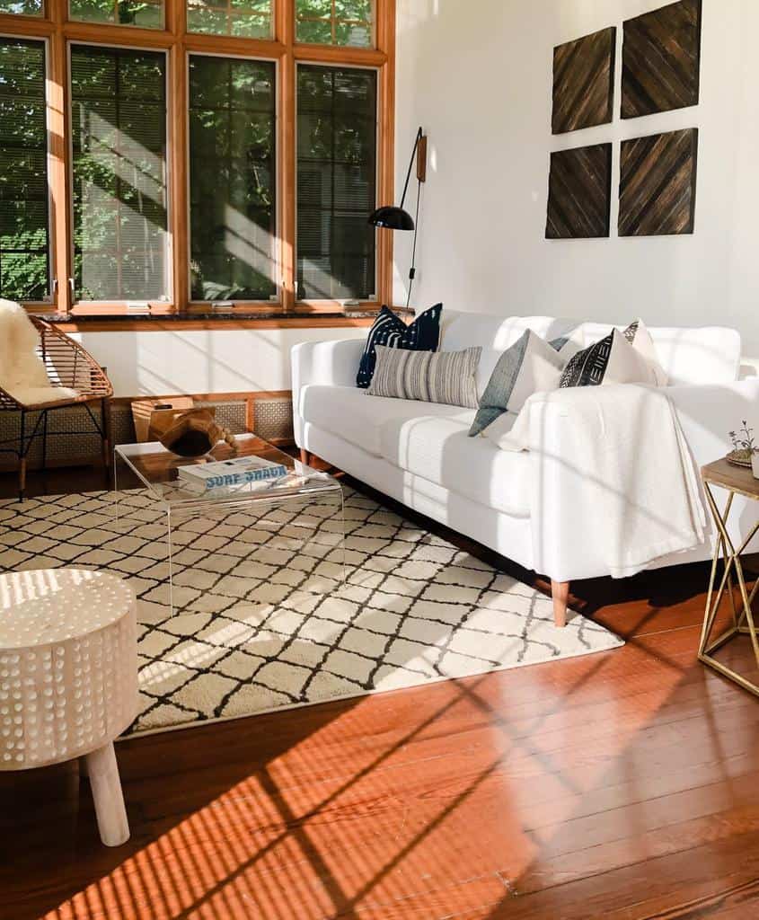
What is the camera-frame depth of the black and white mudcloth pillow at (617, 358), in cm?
339.3
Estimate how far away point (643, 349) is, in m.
3.607
